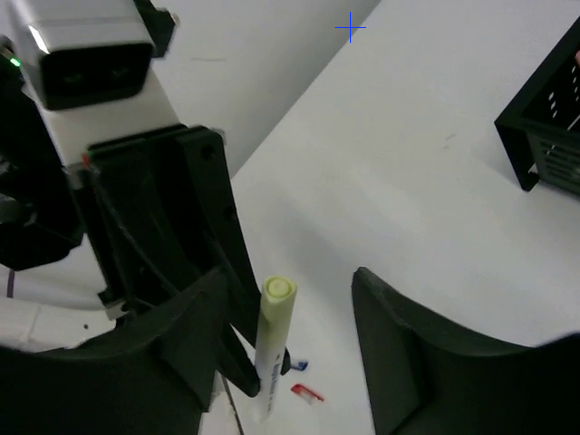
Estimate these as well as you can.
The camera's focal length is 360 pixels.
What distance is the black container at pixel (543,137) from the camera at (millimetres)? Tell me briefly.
Depth: 269 millimetres.
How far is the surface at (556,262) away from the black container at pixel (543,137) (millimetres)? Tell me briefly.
approx 139 millimetres
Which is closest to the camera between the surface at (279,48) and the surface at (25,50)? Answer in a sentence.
It looks like the surface at (25,50) is nearer.
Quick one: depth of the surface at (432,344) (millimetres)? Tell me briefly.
68 millimetres.
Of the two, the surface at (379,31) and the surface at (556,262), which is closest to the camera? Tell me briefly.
Should be the surface at (556,262).
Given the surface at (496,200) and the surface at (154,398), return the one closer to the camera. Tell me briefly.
The surface at (154,398), it seems.
